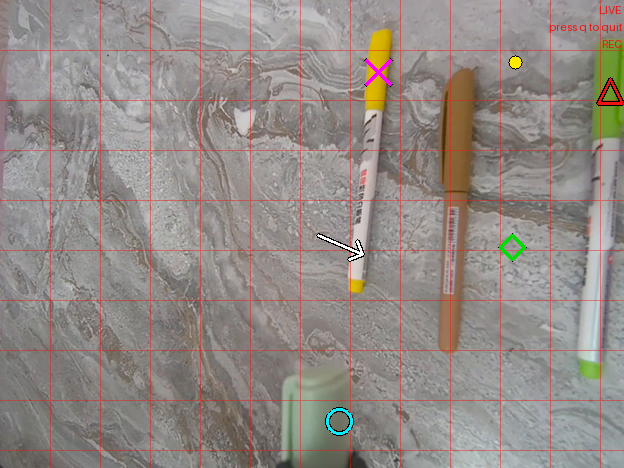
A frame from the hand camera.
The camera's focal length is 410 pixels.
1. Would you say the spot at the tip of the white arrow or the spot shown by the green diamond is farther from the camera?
The spot at the tip of the white arrow
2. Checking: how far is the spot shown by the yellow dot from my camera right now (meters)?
0.207 m
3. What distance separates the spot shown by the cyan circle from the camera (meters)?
0.088 m
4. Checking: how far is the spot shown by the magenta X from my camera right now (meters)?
0.235 m
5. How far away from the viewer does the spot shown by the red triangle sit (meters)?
0.177 m
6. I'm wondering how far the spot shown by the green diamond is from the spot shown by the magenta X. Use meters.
0.116 m
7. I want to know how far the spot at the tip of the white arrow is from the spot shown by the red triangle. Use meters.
0.137 m
